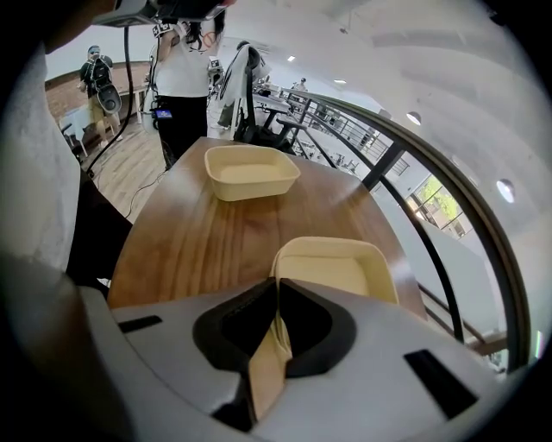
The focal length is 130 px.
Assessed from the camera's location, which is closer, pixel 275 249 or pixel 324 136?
pixel 275 249

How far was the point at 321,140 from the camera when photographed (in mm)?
3983

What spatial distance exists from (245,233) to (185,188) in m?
0.135

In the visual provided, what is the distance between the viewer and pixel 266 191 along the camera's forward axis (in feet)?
0.741

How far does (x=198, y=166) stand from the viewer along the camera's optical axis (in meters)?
0.237

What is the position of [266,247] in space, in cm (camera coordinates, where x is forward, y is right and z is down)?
(18.0, -1.7, 4.3)

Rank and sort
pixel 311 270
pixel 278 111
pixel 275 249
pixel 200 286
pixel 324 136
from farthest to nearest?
pixel 324 136 > pixel 278 111 > pixel 275 249 > pixel 311 270 > pixel 200 286

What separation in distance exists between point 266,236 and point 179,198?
0.153 metres

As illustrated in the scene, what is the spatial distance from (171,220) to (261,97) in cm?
199.3

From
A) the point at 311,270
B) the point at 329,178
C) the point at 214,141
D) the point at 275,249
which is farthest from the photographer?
the point at 329,178

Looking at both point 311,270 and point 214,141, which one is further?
point 214,141

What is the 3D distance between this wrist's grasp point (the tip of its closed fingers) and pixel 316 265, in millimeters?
81

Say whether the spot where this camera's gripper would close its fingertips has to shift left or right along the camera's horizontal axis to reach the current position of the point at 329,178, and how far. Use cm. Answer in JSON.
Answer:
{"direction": "right", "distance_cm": 16.7}

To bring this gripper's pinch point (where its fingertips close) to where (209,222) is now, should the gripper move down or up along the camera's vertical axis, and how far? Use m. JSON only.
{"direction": "up", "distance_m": 0.045}

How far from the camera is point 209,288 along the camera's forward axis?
0.411 feet

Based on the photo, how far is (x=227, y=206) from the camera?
200 millimetres

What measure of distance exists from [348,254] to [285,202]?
0.465 feet

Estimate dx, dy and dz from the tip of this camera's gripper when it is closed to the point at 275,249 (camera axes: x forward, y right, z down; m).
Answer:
(0.076, 0.003, -0.006)

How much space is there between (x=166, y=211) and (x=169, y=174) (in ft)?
0.297

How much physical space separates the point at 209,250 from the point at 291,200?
0.174 m

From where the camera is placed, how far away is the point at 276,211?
228 millimetres

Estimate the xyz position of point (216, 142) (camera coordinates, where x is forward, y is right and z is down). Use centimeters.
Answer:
(31.7, -17.2, -20.9)

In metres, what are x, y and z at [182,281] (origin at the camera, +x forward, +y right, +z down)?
(0.119, -0.109, 0.074)

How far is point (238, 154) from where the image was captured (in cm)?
25.0

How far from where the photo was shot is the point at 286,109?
1.488 meters

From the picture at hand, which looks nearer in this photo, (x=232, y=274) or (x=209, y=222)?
(x=232, y=274)

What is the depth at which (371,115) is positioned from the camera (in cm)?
48.3
